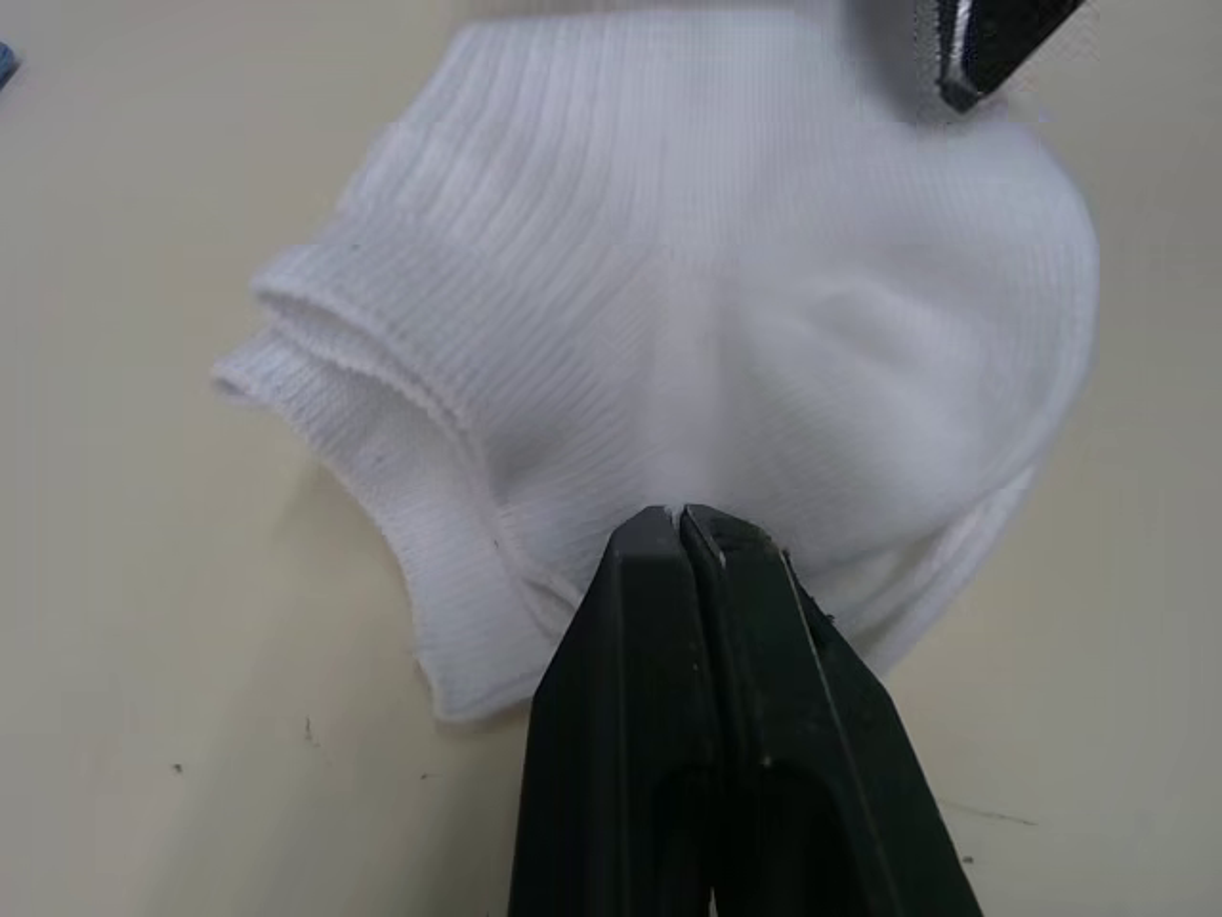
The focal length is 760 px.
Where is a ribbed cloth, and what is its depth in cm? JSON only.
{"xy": [655, 258], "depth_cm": 10.1}
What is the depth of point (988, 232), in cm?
9.5
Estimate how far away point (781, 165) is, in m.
0.105
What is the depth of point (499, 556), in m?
0.094
